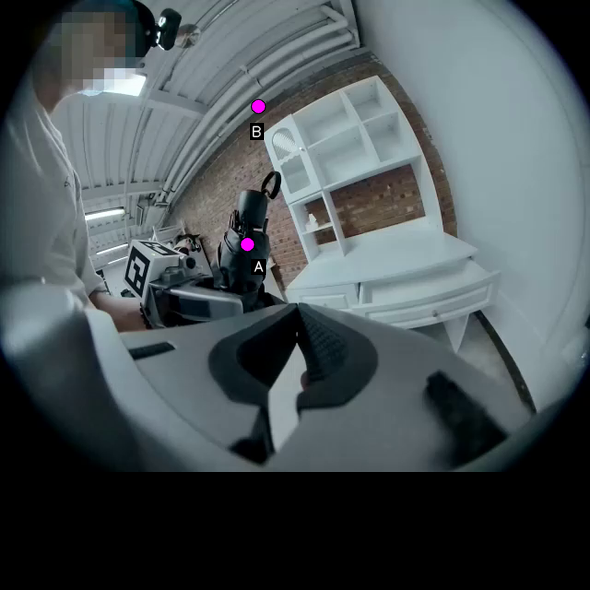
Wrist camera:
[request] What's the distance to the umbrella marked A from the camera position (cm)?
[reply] 17.2
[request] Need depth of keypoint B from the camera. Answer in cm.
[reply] 135.7
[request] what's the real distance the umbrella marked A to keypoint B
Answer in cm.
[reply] 203.4
